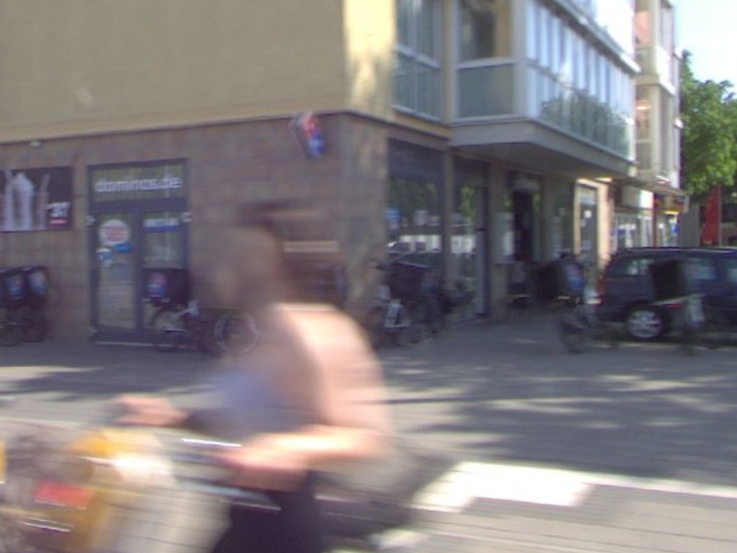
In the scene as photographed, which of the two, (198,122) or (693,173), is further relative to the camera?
(693,173)

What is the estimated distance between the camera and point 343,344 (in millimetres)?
2254

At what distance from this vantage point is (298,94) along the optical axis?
1439 centimetres

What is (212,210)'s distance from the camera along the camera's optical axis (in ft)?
49.4

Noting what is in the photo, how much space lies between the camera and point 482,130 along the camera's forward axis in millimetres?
18148

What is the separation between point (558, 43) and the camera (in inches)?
802

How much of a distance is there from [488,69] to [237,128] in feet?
17.5

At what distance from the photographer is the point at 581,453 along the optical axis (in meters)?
7.86

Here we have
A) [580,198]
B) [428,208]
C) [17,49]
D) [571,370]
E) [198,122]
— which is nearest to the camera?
[571,370]

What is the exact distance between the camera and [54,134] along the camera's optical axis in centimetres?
1605

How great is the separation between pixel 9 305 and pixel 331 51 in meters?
6.35

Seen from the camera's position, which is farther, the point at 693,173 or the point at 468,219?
the point at 693,173

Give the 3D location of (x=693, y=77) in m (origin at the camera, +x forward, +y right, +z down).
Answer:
(55.23, 16.19, -9.81)

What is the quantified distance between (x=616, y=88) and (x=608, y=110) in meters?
1.44

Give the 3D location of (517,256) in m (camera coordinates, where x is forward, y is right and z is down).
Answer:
(25.01, 3.41, -0.46)

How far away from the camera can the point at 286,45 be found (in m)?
14.4

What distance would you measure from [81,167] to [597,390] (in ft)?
29.5

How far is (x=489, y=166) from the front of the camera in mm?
20956

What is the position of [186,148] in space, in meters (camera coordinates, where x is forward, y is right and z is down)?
(15.21, -2.77, -1.87)

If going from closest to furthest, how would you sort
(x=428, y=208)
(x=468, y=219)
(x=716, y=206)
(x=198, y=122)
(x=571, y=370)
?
(x=571, y=370)
(x=198, y=122)
(x=428, y=208)
(x=468, y=219)
(x=716, y=206)

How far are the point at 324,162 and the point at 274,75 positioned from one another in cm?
143

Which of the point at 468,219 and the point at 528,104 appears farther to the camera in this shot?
the point at 468,219

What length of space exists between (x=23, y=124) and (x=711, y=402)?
11.4 metres
